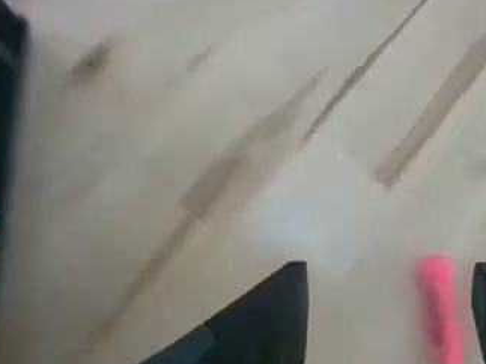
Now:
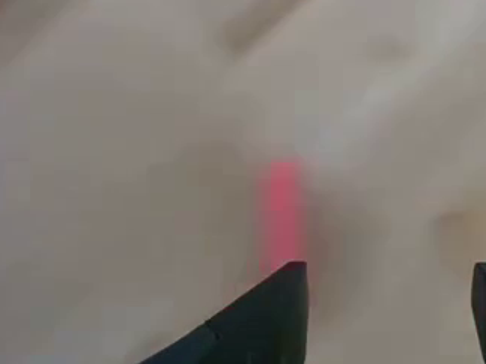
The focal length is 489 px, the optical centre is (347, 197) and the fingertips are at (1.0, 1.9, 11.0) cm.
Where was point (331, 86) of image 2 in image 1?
[454, 197]
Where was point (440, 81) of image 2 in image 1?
out of view
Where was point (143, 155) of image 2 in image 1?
[336, 266]
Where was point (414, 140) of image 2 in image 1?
out of view
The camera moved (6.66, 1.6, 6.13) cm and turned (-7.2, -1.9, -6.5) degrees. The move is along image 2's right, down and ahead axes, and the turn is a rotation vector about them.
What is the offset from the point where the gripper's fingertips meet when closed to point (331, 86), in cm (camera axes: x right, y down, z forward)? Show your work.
Same point in image 1: (454, 197)
Lens distortion: small
Without the rotation = (454, 197) rotated by (7.2, 1.9, 6.5) degrees = (475, 148)
Shift in x = 475 - 331 = 144 px
Pixels from centre = 475 - 347 = 128 px
Depth = (focal length * move right - pixels from centre * move ahead) / shift = (489 * 6.66 - 128 * 6.13) / 144 = (3256.74 - 784.64) / 144 = 2472.1 / 144 = 17.2 cm
Right of the camera = (x - centre x) * depth / focal length = (331 - 347) * 17.2 / 489 = -0.6 cm
Down from the camera = (y - centre y) * depth / focal length = (86 - 197) * 17.2 / 489 = -3.9 cm
Offset = (right, down, depth) - fingertips = (-0.6, -3.9, 17.2) - (1.0, 1.9, 11.0) = (-1.6, -5.8, 6.2) cm
Between the fingers? no
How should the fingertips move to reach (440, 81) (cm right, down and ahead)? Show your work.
Same point in image 1: out of view, so can't triangulate
Estimated depth ≈ 18.2 cm
Right of the camera = (x - centre x) * depth / focal length = (440 - 347) * 18.2 / 489 = 3.5 cm
Down from the camera = (y - centre y) * depth / focal length = (81 - 197) * 18.2 / 489 = -4.3 cm
Offset = (right, down, depth) - fingertips = (3.5, -4.3, 18.2) - (1.0, 1.9, 11.0) = (2.5, -6.2, 7.2) cm
Between the fingers? no
